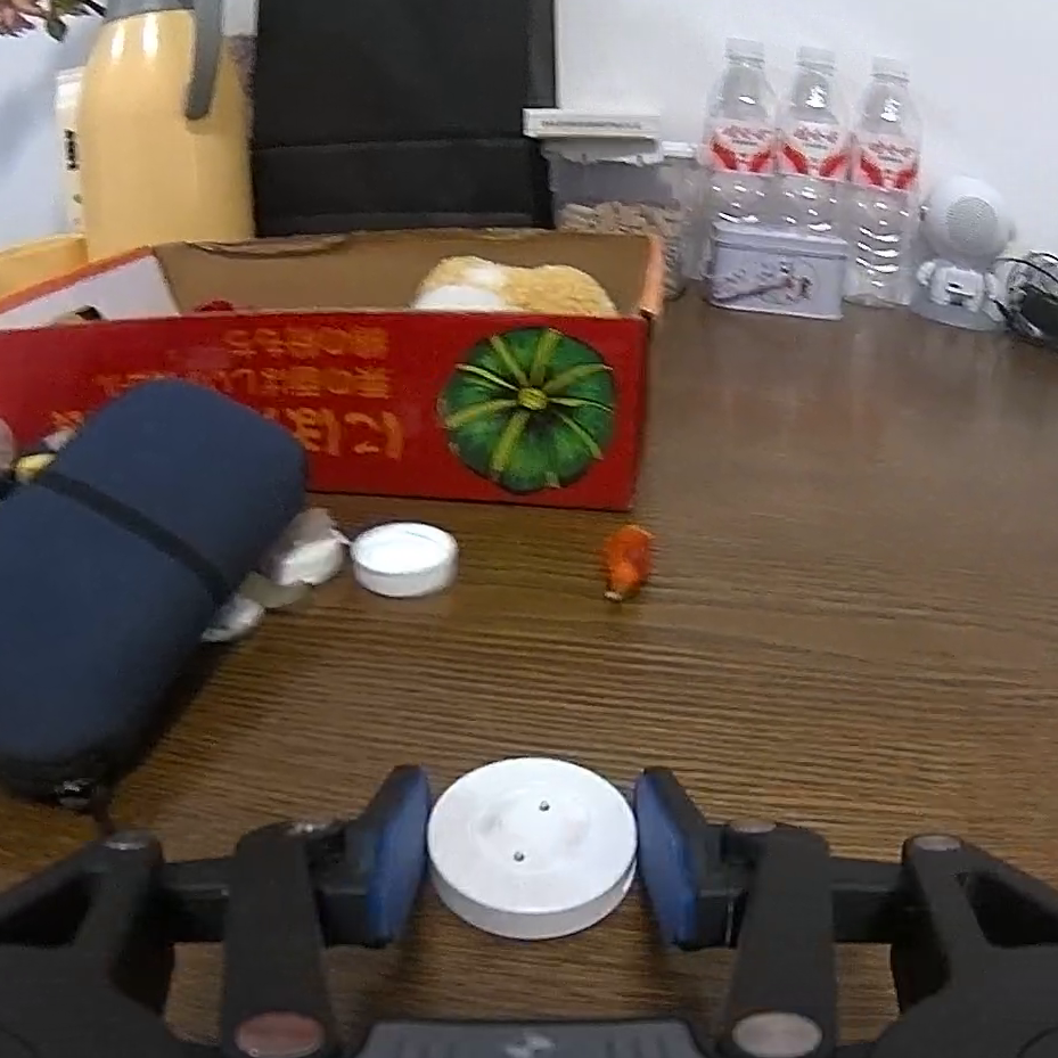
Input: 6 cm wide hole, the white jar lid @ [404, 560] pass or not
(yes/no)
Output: yes
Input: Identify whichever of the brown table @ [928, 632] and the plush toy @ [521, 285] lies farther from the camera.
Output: the plush toy
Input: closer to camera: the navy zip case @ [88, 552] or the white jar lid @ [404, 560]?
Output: the navy zip case
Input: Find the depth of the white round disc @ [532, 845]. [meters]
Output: about 0.136 m
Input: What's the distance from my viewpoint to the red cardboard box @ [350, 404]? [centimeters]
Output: about 28.6 cm
